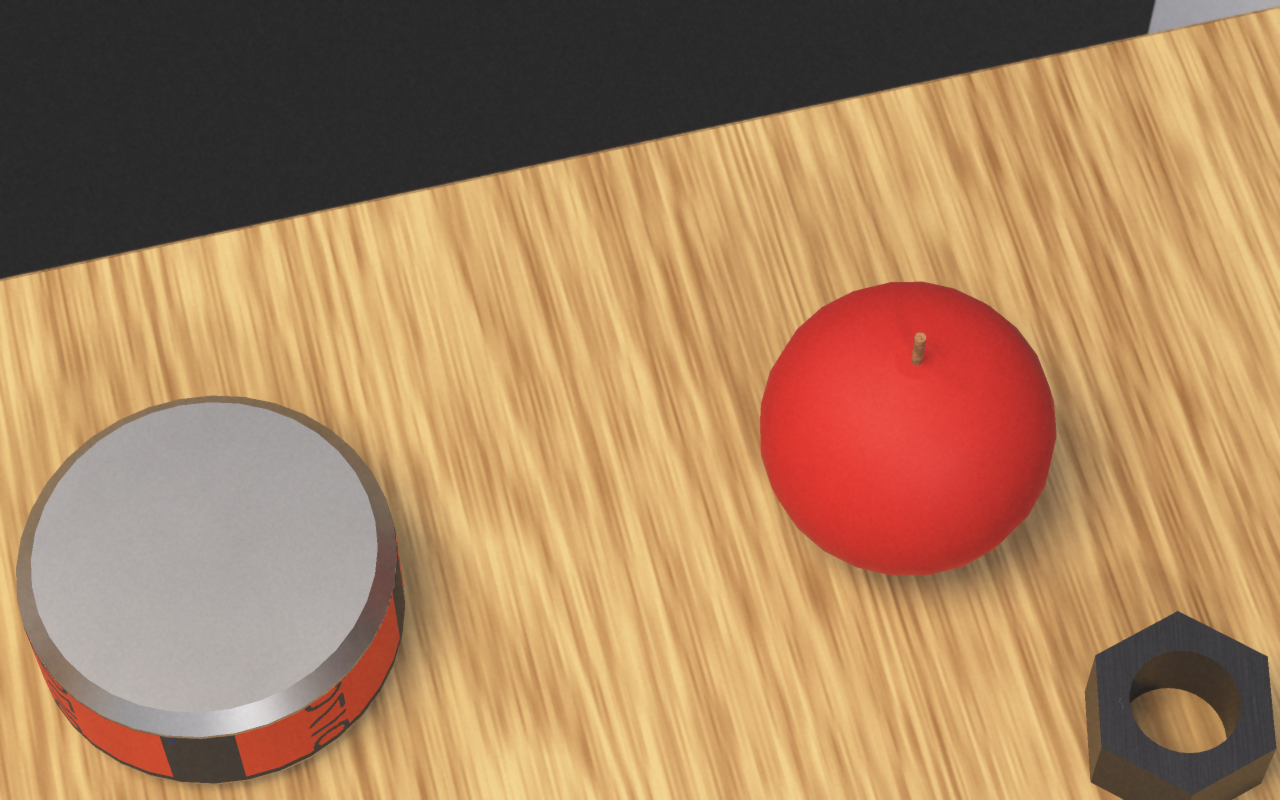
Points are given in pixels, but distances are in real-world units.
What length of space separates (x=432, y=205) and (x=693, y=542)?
0.373 feet

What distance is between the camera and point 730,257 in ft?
2.595

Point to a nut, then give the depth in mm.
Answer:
[1196, 672], 724 mm

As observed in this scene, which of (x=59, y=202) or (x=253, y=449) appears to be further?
(x=59, y=202)

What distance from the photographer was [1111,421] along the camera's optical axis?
76.8cm

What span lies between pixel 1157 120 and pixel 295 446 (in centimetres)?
24.0

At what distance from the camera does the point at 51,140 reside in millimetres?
1168

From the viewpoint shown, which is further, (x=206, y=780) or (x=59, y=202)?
(x=59, y=202)

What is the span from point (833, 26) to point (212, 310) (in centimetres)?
49.7

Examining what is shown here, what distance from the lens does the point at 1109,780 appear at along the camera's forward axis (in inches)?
28.20

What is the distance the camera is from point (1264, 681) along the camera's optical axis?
0.713 m

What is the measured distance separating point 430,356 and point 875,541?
12.9 centimetres

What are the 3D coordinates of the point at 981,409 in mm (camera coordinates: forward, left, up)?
(703, -75, -2)

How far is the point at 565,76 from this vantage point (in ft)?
3.987

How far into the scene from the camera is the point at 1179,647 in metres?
0.717

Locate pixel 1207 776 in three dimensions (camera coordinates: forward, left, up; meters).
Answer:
(0.701, -0.124, -0.082)

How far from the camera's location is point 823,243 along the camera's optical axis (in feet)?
2.601

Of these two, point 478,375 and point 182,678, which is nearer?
point 182,678
